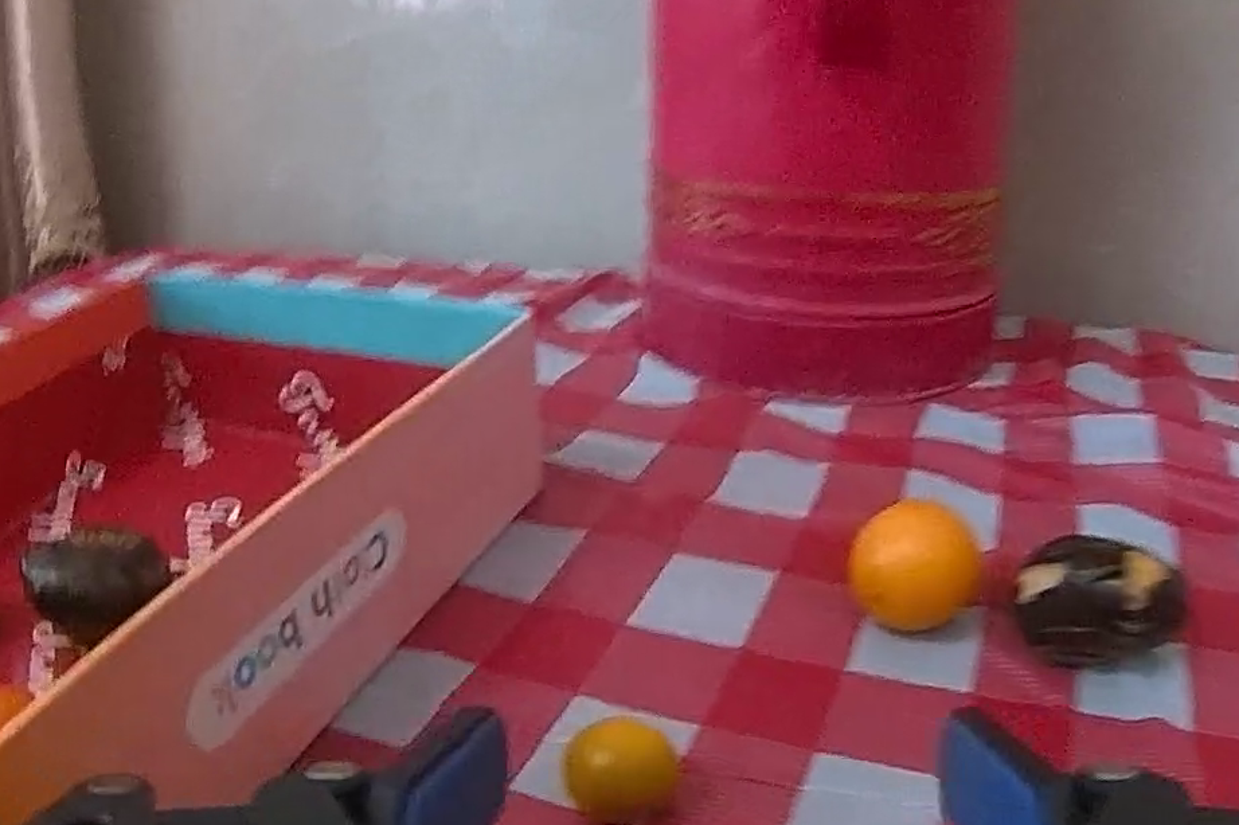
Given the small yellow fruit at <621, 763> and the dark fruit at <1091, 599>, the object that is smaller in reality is the small yellow fruit.
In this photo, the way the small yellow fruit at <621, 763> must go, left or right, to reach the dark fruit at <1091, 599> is right.
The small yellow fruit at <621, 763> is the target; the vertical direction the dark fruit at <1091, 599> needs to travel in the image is down.
